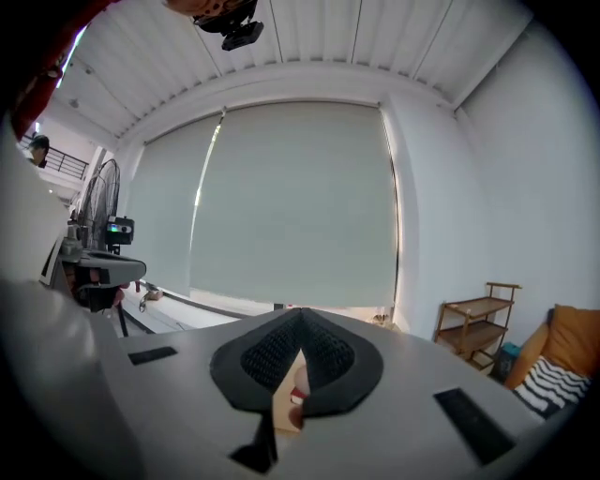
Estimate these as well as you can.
What's the distance from my viewpoint to pixel 374,244? Round it.

about 100 cm

How far does pixel 297,176 lie from the point of view of this shot? Round it.

about 106 cm

Guess how far pixel 325,266 is from the lens. Round it.

about 100 cm

